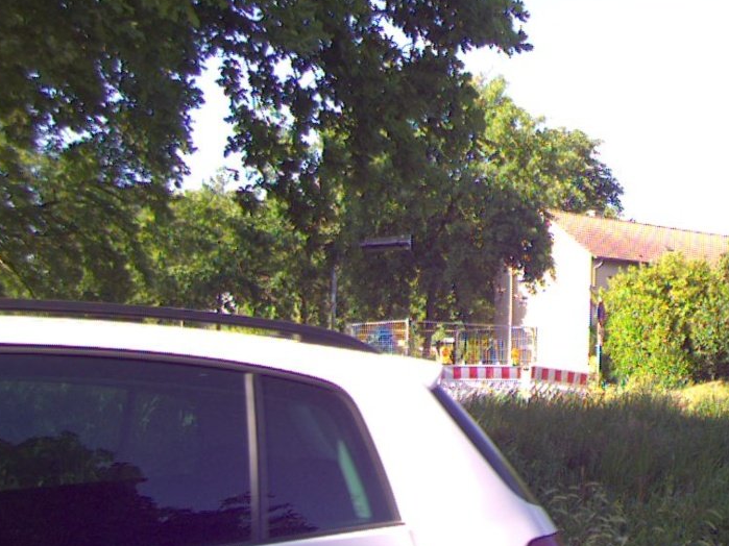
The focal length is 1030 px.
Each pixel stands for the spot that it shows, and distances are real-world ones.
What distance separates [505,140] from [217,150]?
83.1 feet

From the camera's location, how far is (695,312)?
45077 millimetres

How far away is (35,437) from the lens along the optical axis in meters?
2.30

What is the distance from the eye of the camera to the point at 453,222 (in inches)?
1236

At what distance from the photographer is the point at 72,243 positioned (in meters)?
33.2

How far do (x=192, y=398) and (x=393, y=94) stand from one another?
428cm

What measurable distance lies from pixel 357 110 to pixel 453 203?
26053mm

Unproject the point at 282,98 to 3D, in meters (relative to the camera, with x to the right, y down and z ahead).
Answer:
(-0.60, -1.27, 8.03)

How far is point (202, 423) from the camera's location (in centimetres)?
224

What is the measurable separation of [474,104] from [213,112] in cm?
256

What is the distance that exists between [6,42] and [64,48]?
1.22 feet

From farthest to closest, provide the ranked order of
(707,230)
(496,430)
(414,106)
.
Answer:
(707,230) > (414,106) > (496,430)

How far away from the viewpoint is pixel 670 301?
155ft

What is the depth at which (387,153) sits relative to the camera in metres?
7.59

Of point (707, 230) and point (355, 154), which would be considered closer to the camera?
point (355, 154)

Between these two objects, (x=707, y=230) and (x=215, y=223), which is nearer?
(x=215, y=223)

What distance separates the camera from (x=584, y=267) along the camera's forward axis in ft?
188

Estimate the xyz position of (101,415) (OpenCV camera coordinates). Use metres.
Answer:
(-0.58, 0.31, 2.38)

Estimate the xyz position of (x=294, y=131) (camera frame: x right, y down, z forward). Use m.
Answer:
(-0.50, -1.01, 7.89)

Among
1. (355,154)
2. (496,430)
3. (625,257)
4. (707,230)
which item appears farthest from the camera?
(707,230)

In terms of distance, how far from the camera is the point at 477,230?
104 ft

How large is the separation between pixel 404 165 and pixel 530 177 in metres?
25.8

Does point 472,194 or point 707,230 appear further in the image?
point 707,230
